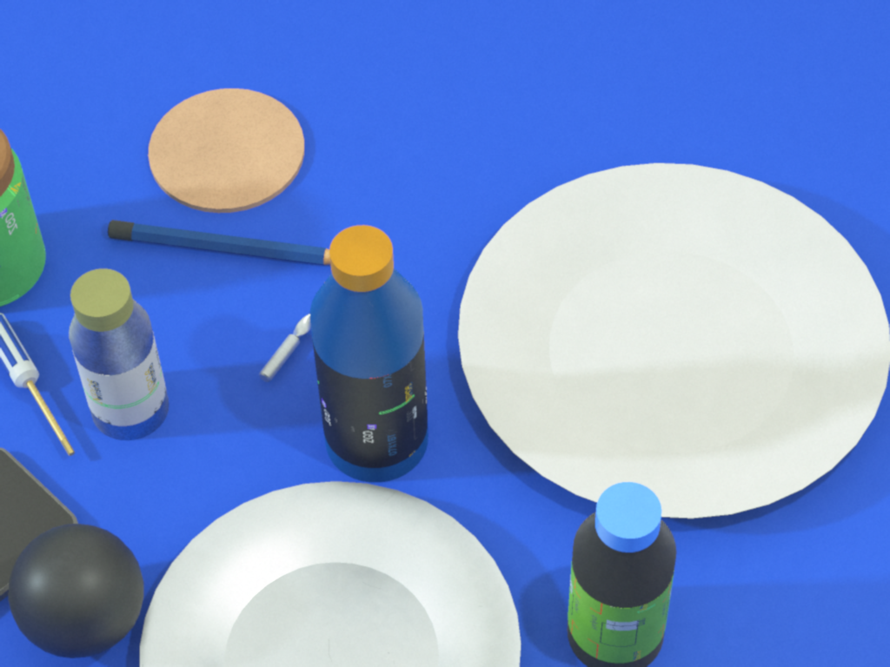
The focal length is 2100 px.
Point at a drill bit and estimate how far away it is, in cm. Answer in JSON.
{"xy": [285, 350], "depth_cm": 116.0}
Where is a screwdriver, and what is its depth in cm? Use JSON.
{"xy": [24, 373], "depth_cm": 114.6}
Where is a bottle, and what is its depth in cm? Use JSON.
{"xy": [369, 359], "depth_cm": 102.3}
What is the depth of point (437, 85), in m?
1.277
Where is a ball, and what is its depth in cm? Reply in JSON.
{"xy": [76, 591], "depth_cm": 101.5}
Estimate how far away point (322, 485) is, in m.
1.099
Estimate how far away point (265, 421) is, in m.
1.142
